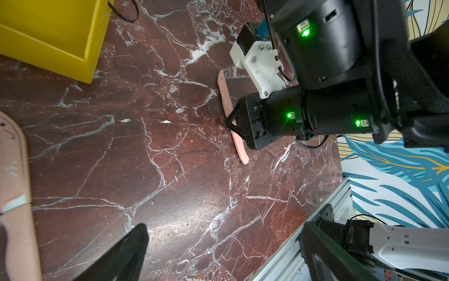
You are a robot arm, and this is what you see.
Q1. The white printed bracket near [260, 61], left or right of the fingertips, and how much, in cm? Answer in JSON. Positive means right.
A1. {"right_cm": 4.8}

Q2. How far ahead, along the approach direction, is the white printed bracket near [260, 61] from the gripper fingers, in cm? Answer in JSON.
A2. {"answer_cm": 16.5}

